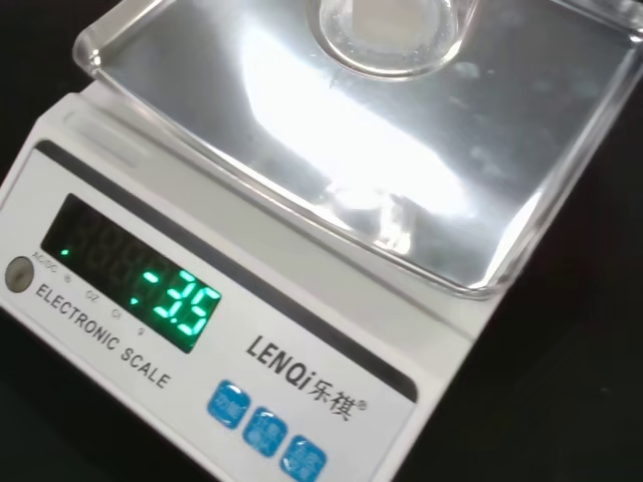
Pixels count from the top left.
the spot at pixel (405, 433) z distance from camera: 19.9 centimeters.
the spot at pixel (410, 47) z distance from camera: 25.0 centimeters.
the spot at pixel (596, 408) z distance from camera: 25.5 centimeters.
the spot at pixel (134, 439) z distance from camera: 25.1 centimeters.
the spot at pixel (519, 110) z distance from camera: 23.5 centimeters.
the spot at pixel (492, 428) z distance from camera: 25.1 centimeters.
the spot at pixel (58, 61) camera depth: 34.4 centimeters.
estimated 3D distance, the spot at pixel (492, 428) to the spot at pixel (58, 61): 29.4 centimeters.
